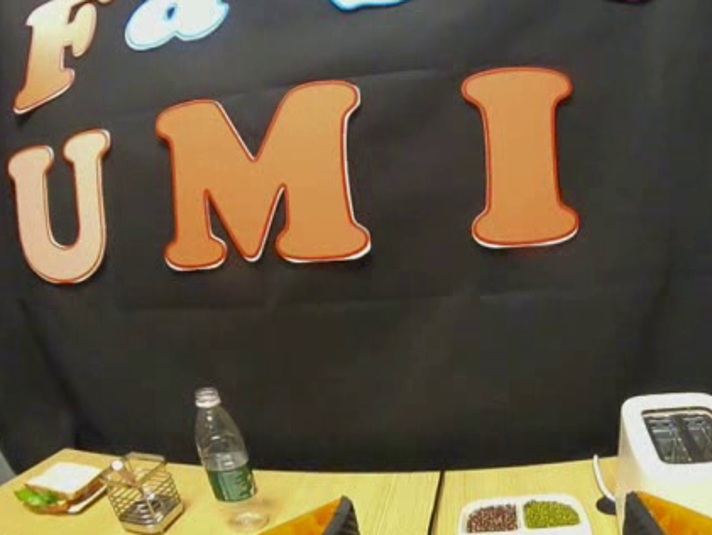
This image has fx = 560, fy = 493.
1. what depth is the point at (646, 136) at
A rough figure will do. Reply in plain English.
Around 702 millimetres.
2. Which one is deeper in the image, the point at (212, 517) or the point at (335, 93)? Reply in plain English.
The point at (335, 93) is the more distant one.
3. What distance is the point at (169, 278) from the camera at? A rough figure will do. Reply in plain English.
Roughly 881 millimetres from the viewpoint.
